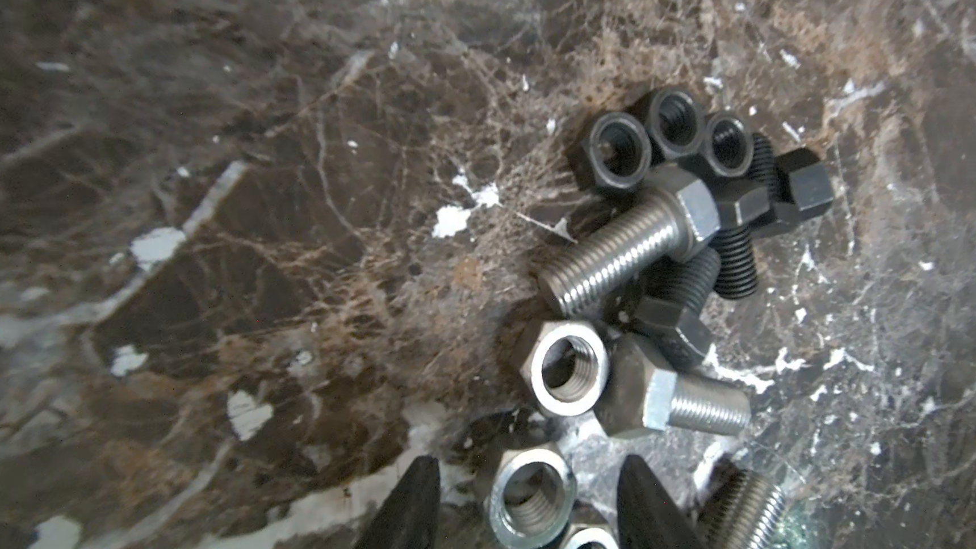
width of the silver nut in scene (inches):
0.9
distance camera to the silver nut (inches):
4.2
